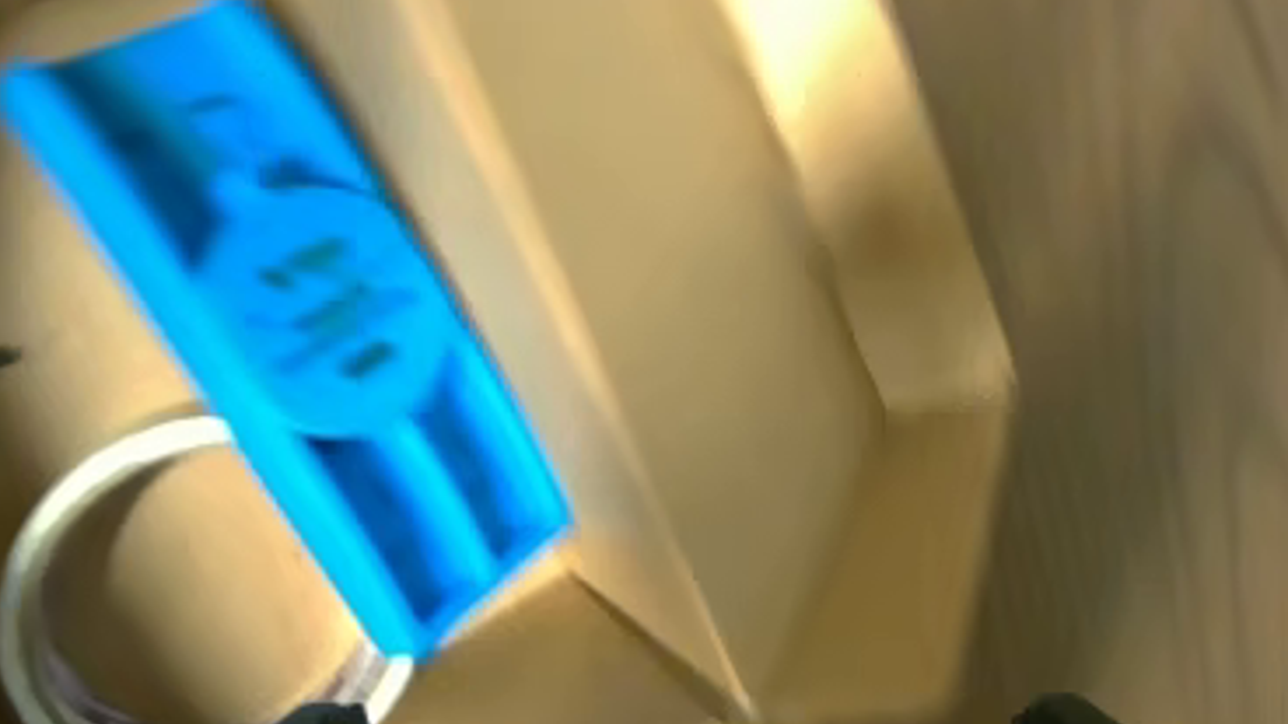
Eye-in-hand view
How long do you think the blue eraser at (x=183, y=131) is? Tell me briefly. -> around 0.140 m
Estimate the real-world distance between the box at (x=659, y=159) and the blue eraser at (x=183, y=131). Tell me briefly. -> Around 0.100 m, point to point.
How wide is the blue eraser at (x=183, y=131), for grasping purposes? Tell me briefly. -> Probably around 0.053 m.
